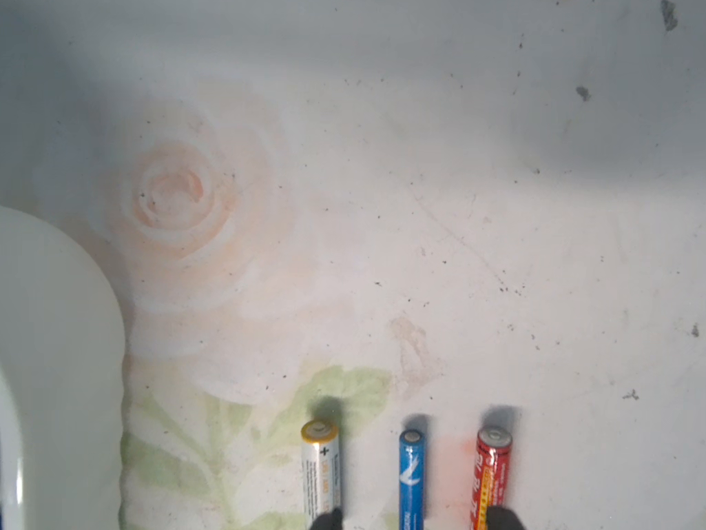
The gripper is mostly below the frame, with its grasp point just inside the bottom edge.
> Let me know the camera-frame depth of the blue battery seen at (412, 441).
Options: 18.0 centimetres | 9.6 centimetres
18.0 centimetres
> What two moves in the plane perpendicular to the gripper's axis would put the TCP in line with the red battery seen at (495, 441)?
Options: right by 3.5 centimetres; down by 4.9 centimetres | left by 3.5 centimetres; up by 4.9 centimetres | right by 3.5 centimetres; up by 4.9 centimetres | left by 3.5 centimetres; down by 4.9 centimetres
right by 3.5 centimetres; down by 4.9 centimetres
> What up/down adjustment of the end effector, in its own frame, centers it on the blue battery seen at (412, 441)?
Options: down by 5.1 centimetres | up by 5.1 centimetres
down by 5.1 centimetres
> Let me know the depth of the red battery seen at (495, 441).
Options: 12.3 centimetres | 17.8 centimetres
17.8 centimetres
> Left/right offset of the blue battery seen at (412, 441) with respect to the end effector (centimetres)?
right by 0.4 centimetres
